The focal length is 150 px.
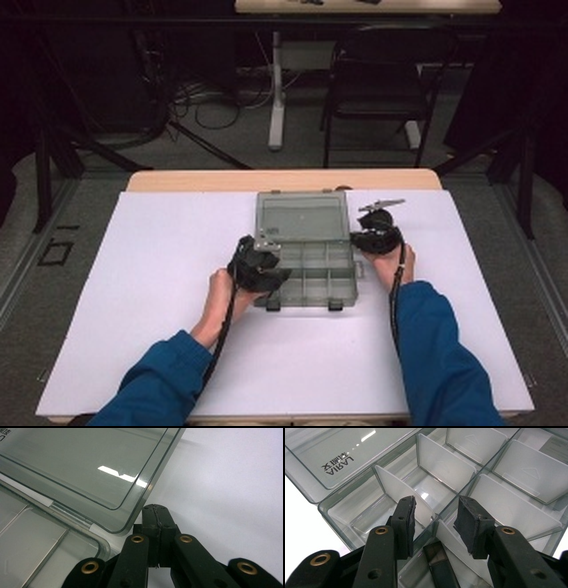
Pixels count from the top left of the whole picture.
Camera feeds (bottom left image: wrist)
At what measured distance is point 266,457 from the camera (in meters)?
0.135

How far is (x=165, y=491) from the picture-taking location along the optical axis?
129 millimetres

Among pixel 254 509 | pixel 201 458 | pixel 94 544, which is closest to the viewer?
pixel 94 544

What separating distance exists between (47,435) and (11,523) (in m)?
0.112

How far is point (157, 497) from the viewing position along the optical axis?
119 mm

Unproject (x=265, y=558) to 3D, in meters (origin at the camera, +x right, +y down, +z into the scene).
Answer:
(0.086, 0.035, 0.100)

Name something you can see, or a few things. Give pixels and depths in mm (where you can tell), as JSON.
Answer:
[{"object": "lid", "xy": [101, 475]}, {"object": "white sheet", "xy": [234, 488], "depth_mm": 124}]

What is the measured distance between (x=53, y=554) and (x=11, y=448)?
0.145m

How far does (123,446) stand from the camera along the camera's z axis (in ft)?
0.507

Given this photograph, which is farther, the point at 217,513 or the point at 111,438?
the point at 111,438

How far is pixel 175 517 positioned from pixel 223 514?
0.039 metres

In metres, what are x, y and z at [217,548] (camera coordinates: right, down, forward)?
(0.055, 0.030, 0.105)

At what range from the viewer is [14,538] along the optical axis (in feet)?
0.391

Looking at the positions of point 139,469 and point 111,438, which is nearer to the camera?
point 139,469

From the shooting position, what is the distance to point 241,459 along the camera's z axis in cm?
13.6

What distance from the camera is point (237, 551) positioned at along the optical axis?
10.3cm

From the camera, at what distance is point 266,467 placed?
0.427 feet

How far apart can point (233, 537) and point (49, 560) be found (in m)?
0.139
